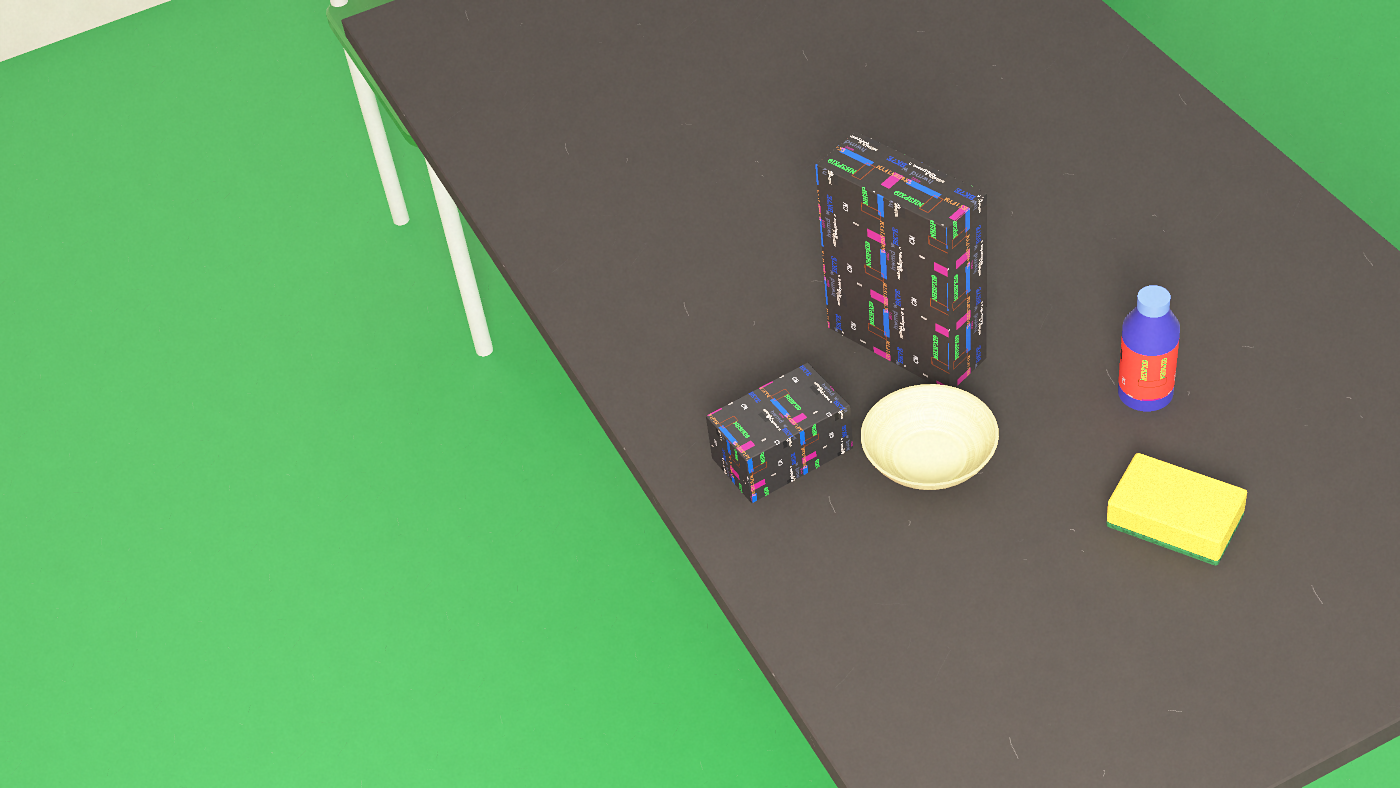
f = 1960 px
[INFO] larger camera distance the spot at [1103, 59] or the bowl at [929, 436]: the spot at [1103, 59]
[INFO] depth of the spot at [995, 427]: 1.9 m
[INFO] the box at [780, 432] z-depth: 1.8 m
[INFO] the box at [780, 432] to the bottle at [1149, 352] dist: 0.4 m
